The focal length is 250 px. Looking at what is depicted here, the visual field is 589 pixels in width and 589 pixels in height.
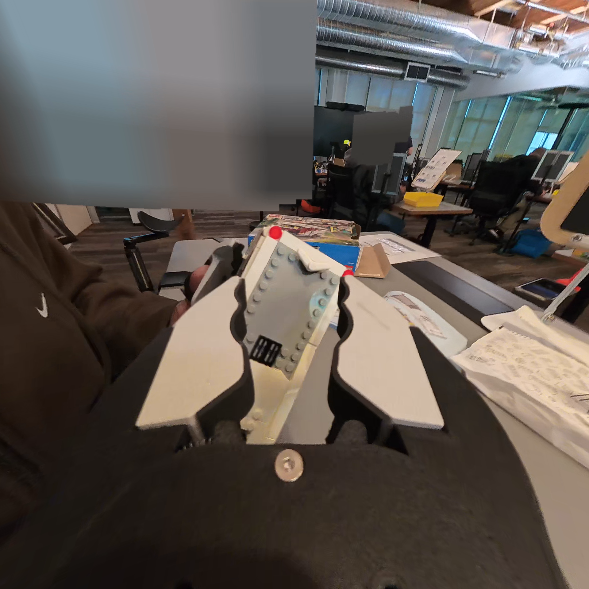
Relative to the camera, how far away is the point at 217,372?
0.243 feet

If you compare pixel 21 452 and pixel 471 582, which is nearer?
pixel 471 582

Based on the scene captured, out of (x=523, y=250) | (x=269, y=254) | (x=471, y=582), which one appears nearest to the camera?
(x=471, y=582)

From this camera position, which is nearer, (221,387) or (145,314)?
(221,387)

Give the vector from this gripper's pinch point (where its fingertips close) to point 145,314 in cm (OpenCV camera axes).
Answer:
(-19.1, 3.4, 17.5)

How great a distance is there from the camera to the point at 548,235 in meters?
0.446

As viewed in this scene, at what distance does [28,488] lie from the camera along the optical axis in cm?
15.6

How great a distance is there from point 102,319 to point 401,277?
0.590 m

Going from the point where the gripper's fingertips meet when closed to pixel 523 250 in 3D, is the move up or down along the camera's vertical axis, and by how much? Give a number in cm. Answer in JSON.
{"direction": "up", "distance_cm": 57.0}

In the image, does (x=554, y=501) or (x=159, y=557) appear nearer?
(x=159, y=557)

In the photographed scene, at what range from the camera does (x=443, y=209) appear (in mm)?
2334

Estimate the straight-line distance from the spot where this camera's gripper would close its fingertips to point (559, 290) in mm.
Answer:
2377

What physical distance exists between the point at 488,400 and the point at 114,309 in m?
0.500

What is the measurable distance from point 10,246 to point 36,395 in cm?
12.4

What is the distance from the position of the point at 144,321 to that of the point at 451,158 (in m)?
3.242

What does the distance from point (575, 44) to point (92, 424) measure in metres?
7.875

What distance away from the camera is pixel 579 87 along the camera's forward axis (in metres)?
4.768

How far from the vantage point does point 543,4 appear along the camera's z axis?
3695 millimetres

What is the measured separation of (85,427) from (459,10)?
7076 millimetres

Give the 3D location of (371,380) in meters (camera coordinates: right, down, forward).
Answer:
(0.022, 0.025, 0.071)

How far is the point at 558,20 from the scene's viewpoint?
4121 millimetres

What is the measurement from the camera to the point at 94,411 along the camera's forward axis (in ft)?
0.211

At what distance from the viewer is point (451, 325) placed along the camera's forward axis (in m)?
0.450

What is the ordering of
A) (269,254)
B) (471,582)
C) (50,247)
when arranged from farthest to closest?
(50,247), (269,254), (471,582)

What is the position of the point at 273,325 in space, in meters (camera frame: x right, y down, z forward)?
(-0.013, 0.020, 0.156)

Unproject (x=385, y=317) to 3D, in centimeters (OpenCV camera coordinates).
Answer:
(3.5, 0.9, 9.6)

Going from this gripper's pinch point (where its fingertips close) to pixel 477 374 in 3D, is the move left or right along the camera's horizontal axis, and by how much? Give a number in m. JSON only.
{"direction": "right", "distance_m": 0.244}
